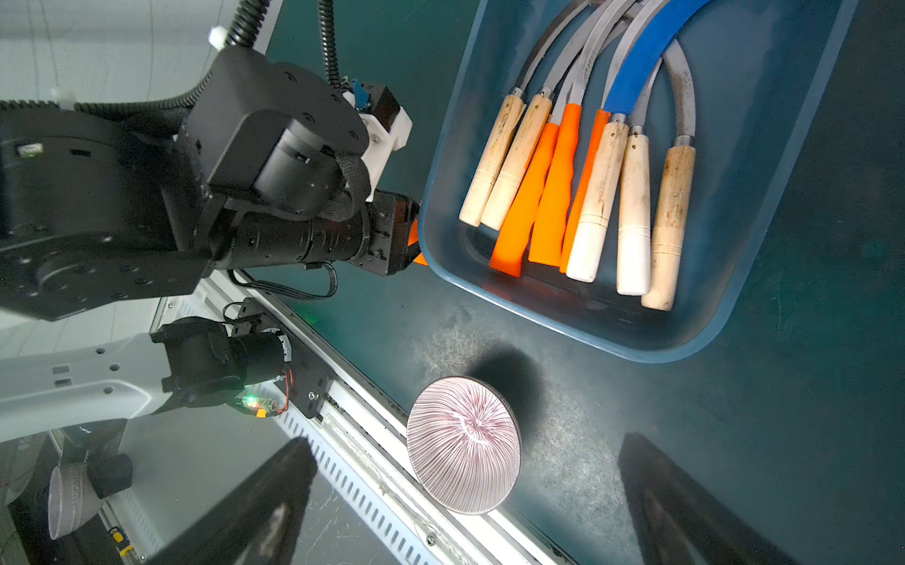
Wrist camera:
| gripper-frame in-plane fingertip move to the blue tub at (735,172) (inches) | 8.8 to the right, 1.8 up |
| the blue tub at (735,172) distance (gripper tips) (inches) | 12.1 |
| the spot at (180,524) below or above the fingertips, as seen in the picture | below |
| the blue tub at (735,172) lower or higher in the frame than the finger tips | higher |
